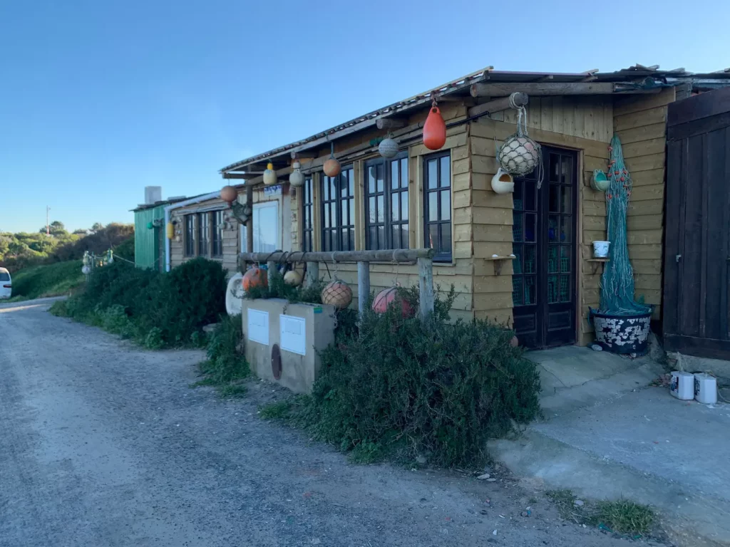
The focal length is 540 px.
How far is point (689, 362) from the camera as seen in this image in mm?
5855

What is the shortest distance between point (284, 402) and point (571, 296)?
11.9ft

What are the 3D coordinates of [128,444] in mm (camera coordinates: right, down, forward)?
(-2107, 1523, 4840)

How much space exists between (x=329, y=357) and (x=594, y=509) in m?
2.81

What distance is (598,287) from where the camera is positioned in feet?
21.8

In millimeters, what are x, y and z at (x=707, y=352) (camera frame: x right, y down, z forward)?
(3587, 825, 5684)

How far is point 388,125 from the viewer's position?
629cm

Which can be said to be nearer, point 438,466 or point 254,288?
point 438,466

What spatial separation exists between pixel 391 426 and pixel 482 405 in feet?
2.54

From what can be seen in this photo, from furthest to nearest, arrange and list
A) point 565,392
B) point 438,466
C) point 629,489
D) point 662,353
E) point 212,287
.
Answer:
1. point 212,287
2. point 662,353
3. point 565,392
4. point 438,466
5. point 629,489

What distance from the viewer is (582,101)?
6449 millimetres

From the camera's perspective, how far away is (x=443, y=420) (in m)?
4.21

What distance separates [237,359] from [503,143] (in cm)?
451

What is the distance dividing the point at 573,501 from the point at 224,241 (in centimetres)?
1053

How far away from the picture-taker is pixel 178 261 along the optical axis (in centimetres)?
1509

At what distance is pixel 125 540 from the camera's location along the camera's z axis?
317cm

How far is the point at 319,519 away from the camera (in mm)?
3414

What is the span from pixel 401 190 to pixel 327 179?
73.7 inches

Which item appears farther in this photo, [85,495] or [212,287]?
[212,287]

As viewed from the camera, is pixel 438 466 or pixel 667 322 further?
pixel 667 322

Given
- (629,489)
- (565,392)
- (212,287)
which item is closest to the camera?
(629,489)

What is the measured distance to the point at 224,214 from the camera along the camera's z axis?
41.9 feet

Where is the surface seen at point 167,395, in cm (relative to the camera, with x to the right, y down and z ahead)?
(-237, 147, 652)
